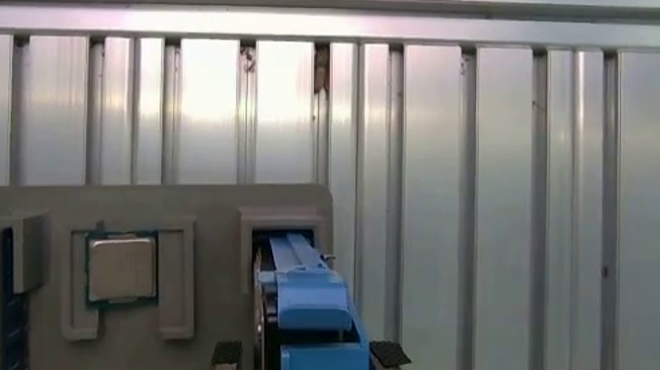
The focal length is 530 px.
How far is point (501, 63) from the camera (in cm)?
28.9
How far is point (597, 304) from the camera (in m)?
0.29
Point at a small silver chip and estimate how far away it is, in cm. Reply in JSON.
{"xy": [120, 260], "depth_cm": 26.1}
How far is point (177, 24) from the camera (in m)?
0.28
